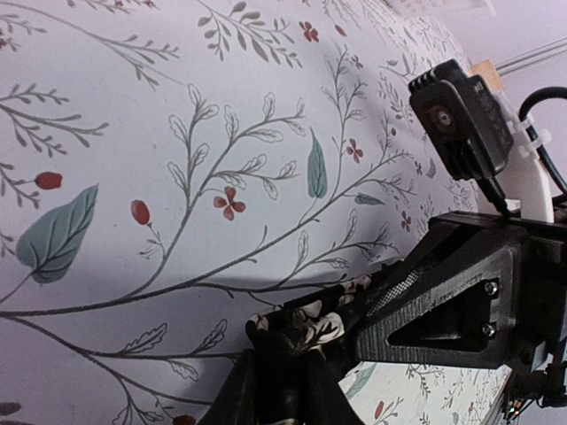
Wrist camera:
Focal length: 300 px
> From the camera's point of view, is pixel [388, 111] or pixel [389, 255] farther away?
As for pixel [389, 255] and pixel [388, 111], the farther away is pixel [388, 111].
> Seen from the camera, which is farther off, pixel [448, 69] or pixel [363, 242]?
Between pixel [448, 69] and pixel [363, 242], the object deeper in the scene is pixel [363, 242].
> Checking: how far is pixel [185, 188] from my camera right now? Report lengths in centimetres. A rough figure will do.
Pixel [185, 188] has a depth from the camera of 10 cm.
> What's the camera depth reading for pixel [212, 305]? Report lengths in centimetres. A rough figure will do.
The range from the camera to pixel [212, 305] is 10 cm.
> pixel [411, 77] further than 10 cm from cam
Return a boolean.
True
